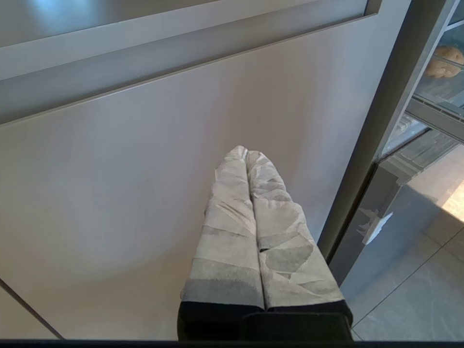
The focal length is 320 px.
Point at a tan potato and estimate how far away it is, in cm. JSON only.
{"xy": [440, 69], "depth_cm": 65.5}
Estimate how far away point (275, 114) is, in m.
0.366
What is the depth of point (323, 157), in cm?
51.1
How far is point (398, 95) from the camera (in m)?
0.503
